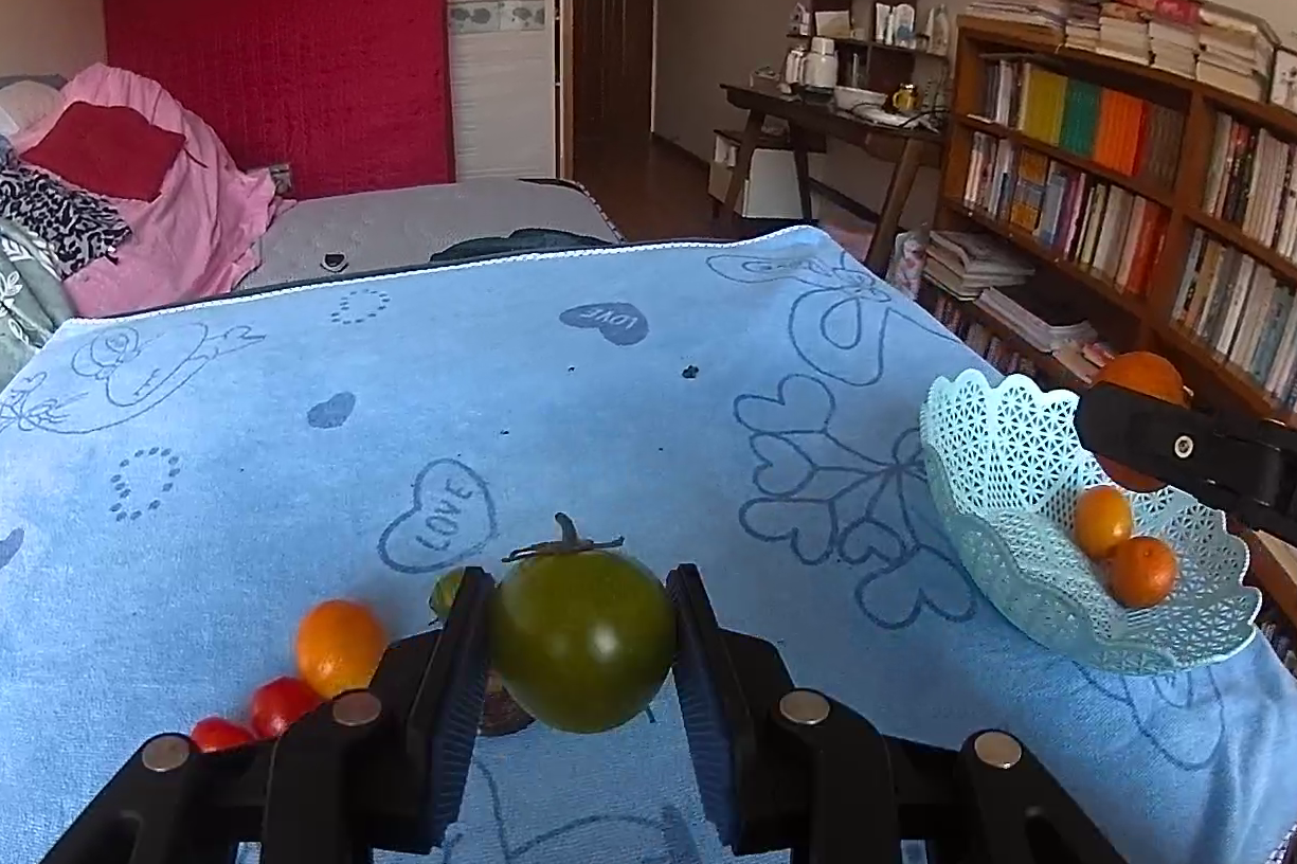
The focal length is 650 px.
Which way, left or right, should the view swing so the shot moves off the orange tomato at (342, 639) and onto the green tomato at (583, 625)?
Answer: Right
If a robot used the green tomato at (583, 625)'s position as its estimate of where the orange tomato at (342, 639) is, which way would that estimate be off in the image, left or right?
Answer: Right
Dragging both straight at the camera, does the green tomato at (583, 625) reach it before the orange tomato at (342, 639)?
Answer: Yes
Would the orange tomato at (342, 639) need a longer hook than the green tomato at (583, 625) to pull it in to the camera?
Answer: Yes
